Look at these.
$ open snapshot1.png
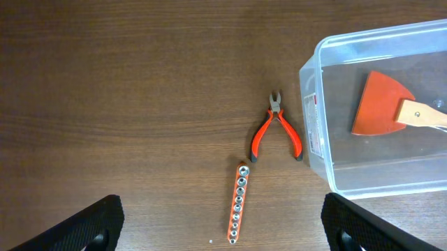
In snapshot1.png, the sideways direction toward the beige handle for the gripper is right.
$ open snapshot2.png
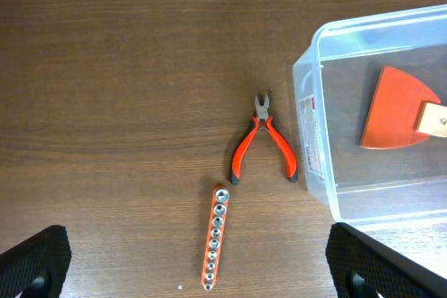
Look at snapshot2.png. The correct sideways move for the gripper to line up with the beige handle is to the right.
